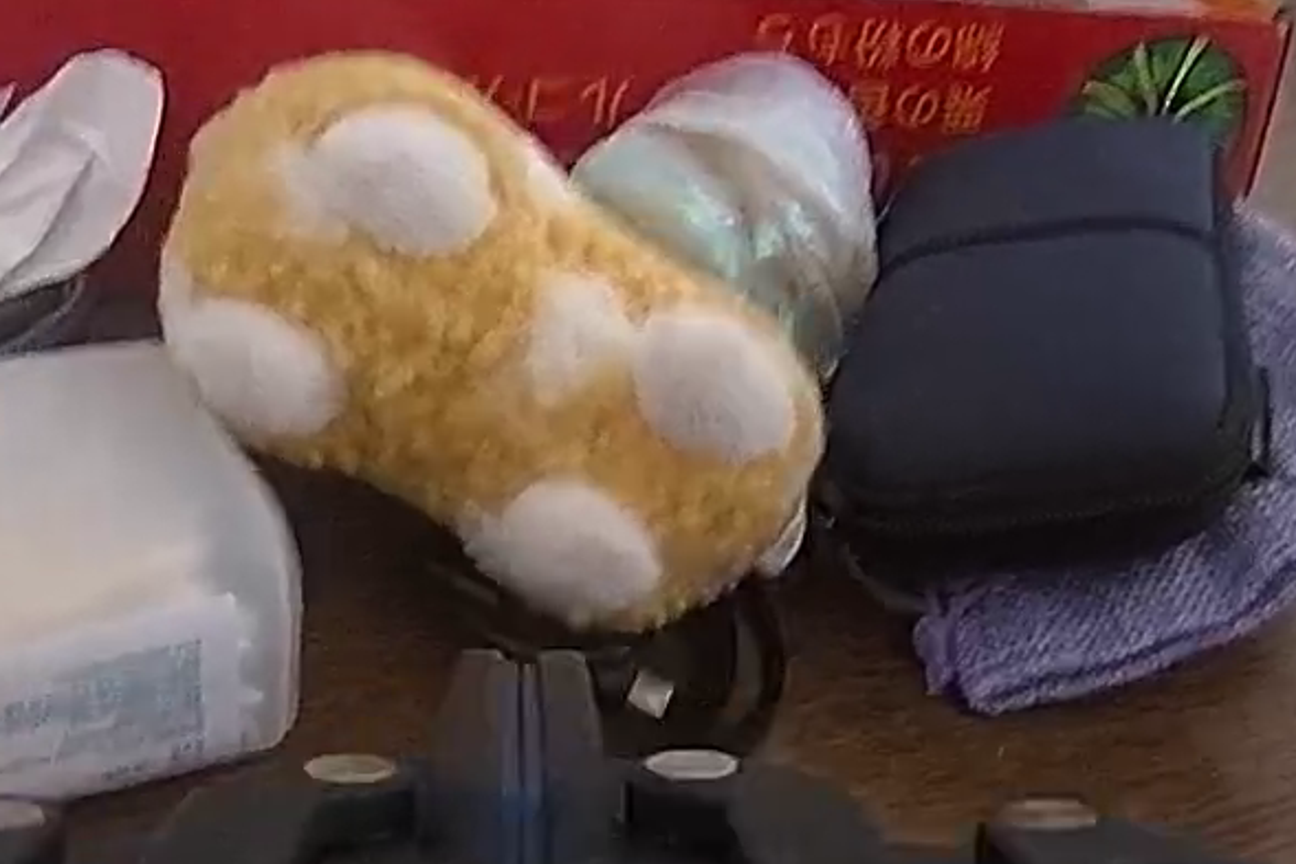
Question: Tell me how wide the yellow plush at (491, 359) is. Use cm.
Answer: Something like 5.2 centimetres.

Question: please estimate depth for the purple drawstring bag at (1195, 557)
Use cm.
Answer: It's roughly 24.3 centimetres from the lens.

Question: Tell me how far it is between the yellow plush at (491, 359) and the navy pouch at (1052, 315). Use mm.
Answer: Straight line: 101 millimetres.

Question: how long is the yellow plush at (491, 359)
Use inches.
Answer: Around 4.0 inches, longest side.

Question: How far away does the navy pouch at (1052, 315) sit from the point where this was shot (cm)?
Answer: It's about 26.4 centimetres away.

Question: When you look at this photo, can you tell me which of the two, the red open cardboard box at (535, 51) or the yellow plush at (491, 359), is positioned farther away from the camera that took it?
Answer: My answer is the red open cardboard box.

